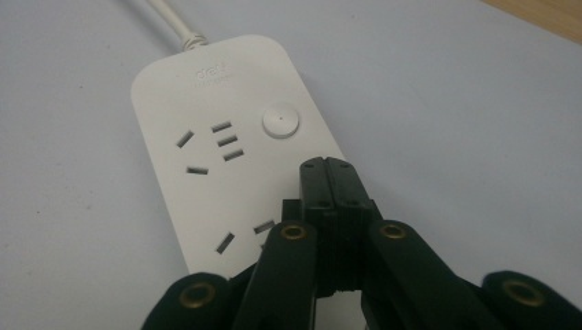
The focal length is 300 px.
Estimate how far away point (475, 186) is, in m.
0.150
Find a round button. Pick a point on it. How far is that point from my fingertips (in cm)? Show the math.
Where the fingertips would meet: pixel (314, 182), depth ≈ 11.2 cm
Round button: pixel (282, 114), depth ≈ 11.4 cm
Ahead = object depth - fingertip depth = 11.4 - 11.2 = 0.2 cm
Right of the fingertips ≈ -1.2 cm
Down from the fingertips ≈ -2.6 cm
Total distance = √(ahead² + right² + down²) = √(0.2² + (-1.2)² + (-2.6)²) = 2.9 cm
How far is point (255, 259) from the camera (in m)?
0.096
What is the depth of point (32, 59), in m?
0.149
